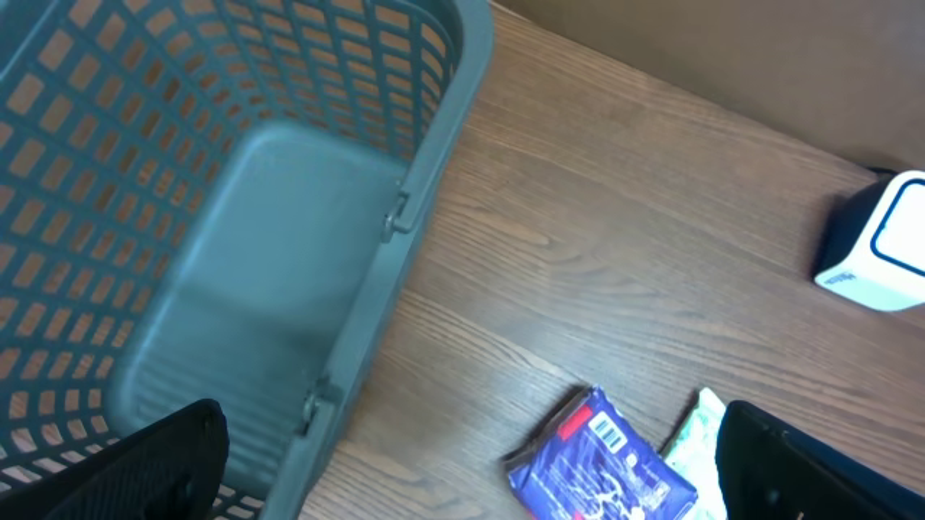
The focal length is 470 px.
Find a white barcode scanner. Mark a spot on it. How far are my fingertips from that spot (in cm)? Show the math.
Where the fingertips would meet: pixel (460, 428), depth ~ 9.5 cm
White barcode scanner: pixel (872, 260), depth ~ 46.5 cm
Forward = object depth - fingertip depth = 46.5 - 9.5 = 37.0 cm
Right of the fingertips ~ 40.9 cm
Down from the fingertips ~ -3.5 cm
Total distance = sqrt(forward**2 + right**2 + down**2) = sqrt(37.0**2 + 40.9**2 + (-3.5)**2) = 55.3 cm
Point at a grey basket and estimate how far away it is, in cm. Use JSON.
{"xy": [229, 130], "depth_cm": 50.1}
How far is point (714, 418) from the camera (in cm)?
47.4
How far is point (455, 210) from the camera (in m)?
0.540
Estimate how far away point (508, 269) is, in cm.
52.4
